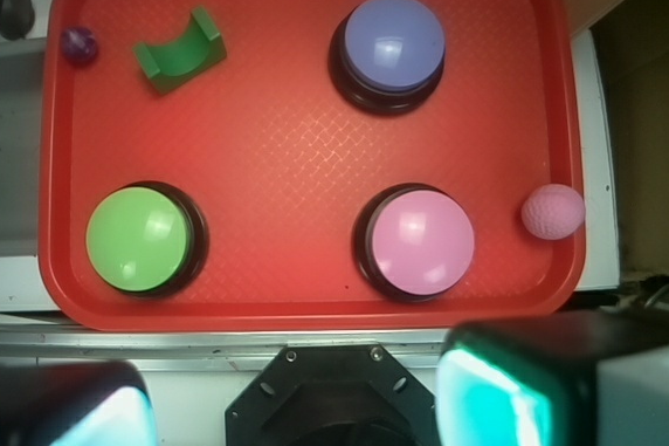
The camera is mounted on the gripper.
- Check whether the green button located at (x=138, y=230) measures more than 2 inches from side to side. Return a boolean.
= True
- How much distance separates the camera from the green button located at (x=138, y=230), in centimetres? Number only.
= 25.4
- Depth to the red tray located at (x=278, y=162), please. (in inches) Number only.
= 11.5
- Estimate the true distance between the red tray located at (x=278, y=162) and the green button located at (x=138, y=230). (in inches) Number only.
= 4.4
